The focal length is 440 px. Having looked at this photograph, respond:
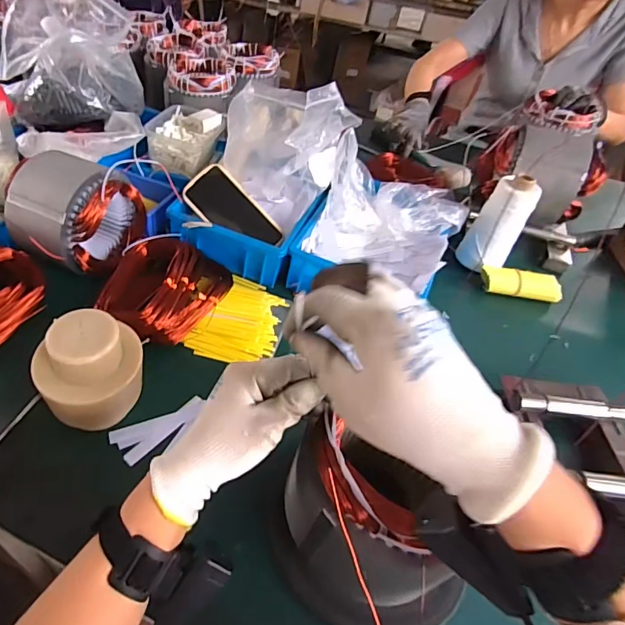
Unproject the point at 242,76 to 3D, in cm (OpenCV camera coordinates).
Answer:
(-16.3, -53.4, 95.4)

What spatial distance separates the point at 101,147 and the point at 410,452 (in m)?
0.681

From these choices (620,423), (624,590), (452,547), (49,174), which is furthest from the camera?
(620,423)

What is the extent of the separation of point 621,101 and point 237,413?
4.769 feet

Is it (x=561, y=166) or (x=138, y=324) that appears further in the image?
(x=561, y=166)

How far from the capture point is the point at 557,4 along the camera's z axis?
1.193 meters

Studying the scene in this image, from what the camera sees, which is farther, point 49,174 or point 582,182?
point 582,182

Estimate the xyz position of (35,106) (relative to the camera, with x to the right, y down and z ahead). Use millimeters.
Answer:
(-502, -373, 704)

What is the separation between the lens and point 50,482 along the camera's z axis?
45.1 cm

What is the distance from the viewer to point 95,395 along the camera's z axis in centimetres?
43.4

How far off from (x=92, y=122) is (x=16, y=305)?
405 millimetres

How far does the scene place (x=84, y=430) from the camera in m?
0.468

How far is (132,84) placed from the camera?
2.405 ft

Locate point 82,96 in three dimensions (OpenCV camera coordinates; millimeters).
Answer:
(-407, -382, 698)

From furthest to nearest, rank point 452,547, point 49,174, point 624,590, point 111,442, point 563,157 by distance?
1. point 563,157
2. point 49,174
3. point 111,442
4. point 452,547
5. point 624,590

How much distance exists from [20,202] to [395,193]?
58.6 cm

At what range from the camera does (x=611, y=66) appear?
128.2 cm

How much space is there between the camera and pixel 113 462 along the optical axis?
47.3 cm

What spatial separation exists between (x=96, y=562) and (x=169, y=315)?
0.329m

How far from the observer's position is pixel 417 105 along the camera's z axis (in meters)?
1.152

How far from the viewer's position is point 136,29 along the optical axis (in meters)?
1.043

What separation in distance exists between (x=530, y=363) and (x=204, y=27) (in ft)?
3.665

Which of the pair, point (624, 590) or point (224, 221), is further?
point (224, 221)
